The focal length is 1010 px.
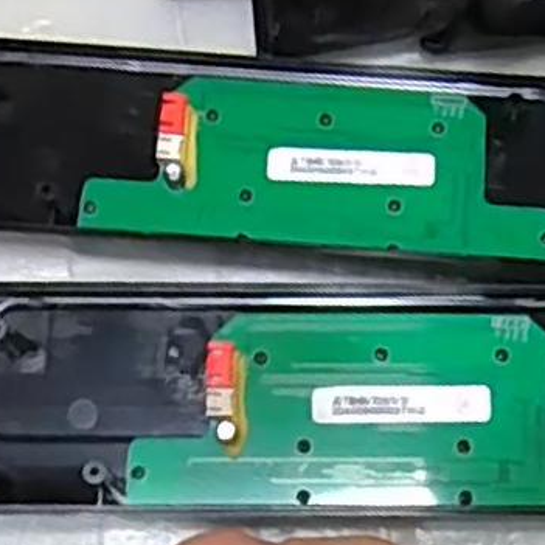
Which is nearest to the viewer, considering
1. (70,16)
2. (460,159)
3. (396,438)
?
(396,438)

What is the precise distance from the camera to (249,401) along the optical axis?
0.914ft

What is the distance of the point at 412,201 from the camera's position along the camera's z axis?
0.30m

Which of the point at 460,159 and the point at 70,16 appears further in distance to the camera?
the point at 70,16

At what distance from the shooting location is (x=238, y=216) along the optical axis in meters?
0.30

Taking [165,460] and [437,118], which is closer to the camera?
[165,460]

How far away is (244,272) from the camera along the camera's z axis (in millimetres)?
303

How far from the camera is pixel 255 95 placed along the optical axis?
31.2 cm

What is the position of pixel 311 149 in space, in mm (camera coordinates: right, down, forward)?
(12, -36, 305)

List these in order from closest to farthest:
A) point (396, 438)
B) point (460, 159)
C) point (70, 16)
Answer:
point (396, 438), point (460, 159), point (70, 16)

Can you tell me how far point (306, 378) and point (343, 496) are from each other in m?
0.03

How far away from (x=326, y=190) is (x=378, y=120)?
0.091 feet

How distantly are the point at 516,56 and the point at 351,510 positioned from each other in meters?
0.15

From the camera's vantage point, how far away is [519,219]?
0.968 feet

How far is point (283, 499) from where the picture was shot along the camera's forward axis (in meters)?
0.27

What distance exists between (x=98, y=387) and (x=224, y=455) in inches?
1.68

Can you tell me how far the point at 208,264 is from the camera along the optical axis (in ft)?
1.00

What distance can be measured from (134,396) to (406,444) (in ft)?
0.26

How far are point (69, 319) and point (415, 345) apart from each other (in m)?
0.10

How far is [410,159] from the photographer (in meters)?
0.30

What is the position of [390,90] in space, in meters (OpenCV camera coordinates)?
(0.036, -0.055, 0.310)

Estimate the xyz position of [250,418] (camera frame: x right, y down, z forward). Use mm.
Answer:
(-6, 40, 277)

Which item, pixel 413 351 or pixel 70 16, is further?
pixel 70 16
